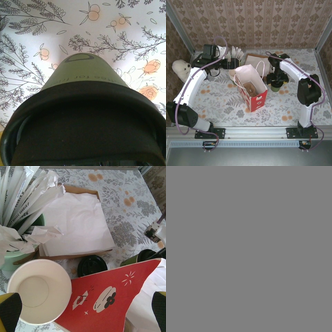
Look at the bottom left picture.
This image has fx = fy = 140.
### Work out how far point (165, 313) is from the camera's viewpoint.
79 mm.

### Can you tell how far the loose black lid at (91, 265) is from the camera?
379 mm.

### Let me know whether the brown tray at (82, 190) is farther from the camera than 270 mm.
Yes.

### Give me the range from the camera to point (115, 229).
505 mm.

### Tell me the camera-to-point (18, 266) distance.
278 mm.

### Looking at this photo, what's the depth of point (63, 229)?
364 mm.

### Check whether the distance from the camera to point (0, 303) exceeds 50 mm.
Yes.

